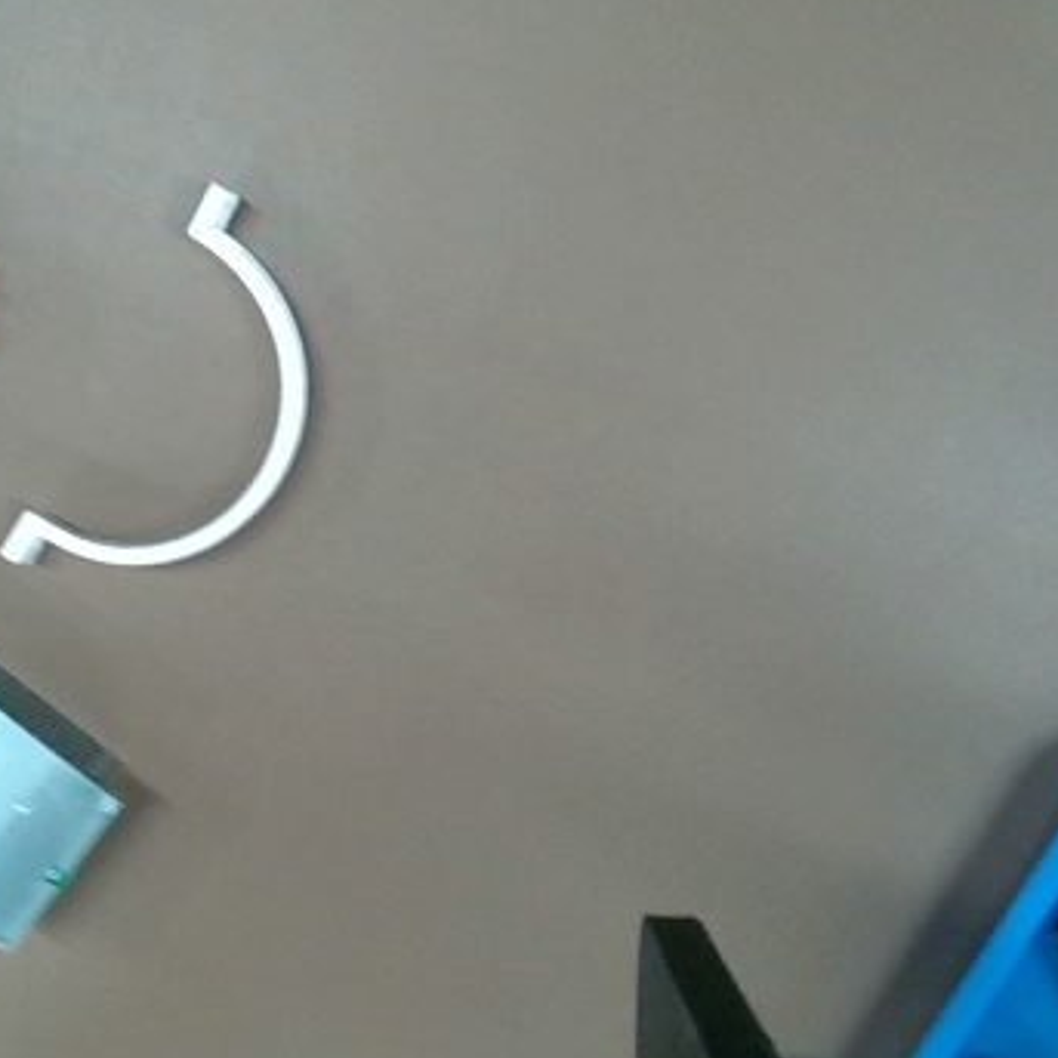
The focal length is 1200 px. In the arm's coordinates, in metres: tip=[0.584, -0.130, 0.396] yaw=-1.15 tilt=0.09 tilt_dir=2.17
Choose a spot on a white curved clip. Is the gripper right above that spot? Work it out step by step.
White curved clip: at (32, 532)
Where the gripper would land: (414, 571)
Error right in the picture ≈ -0.177 m
Error up in the picture ≈ 0.023 m
Picture right, in the arm's axes = (cos(yaw), sin(yaw)) = (cos(-1.15), sin(-1.15)) = (0.408, -0.913)
Picture up, in the arm's axes = (-sin(yaw), cos(yaw)) = (0.913, 0.408)
Move = error right × picture right + error up × picture up = -0.177 × (0.408, -0.913) + 0.023 × (0.913, 0.408) = (-0.051, 0.171) m
Target = tip + move = (0.584, -0.130) + (-0.051, 0.171) = (0.533, 0.041) m
Distance to move = √((-0.051)² + 0.171²) = 0.178 m
Lined up (within 0.02 m)? 0.178 ≥ 0.02, so no
